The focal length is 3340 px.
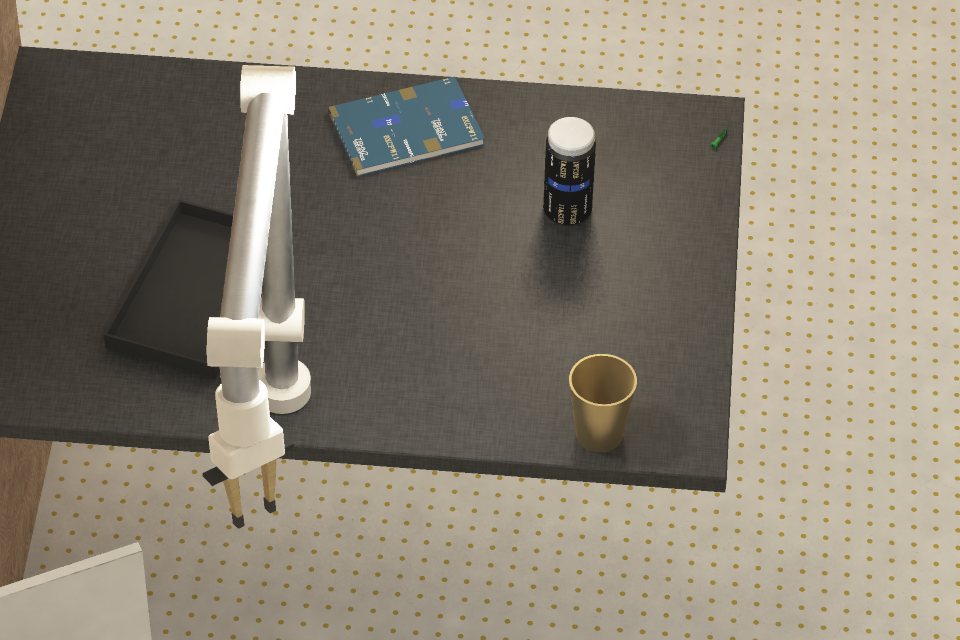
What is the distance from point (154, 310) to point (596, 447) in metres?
0.614

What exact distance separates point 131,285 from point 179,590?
0.793m

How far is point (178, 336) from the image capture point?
4.317 meters

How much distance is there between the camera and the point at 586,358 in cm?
416.5

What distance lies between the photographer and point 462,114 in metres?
4.570

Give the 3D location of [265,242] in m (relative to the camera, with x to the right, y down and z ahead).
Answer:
(-0.240, -0.087, 3.735)

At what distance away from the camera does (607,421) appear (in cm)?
414.6

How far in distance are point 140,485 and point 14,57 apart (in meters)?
0.798

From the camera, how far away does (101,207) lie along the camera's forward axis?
4.466 m

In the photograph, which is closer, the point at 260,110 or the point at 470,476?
the point at 260,110

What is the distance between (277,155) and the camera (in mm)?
3794

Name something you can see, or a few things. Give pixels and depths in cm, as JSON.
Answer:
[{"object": "cup", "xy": [601, 400], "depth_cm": 422.1}]

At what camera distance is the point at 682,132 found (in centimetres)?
457.2

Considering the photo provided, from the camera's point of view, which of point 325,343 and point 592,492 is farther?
point 592,492

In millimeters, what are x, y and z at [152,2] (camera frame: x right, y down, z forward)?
(-570, -553, 5812)

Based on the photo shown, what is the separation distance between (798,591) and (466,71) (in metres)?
1.199

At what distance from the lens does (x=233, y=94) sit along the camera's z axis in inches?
181.37
